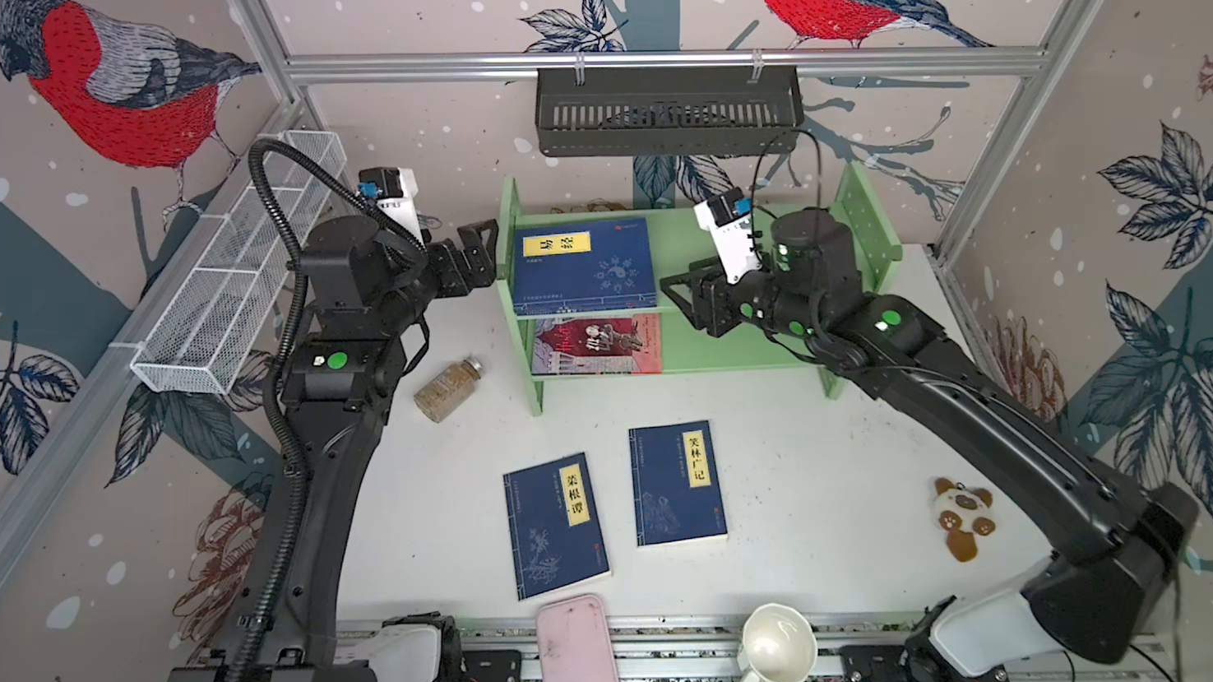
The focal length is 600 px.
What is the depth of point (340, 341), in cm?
52.7
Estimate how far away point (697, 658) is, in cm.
77.5
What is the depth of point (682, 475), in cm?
90.9
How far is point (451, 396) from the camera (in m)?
0.969
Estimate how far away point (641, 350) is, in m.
0.915
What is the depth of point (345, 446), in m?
0.458
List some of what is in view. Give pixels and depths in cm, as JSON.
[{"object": "red pink Hamlet book", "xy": [577, 345], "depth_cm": 92.5}, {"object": "glass spice jar", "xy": [437, 398], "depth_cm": 95.9}, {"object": "pink pencil case", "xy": [582, 672], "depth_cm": 73.1}, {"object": "white ceramic mug", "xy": [779, 646], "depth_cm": 75.8}]
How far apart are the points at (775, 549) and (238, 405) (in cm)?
79.8
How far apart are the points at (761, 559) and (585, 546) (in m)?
0.249
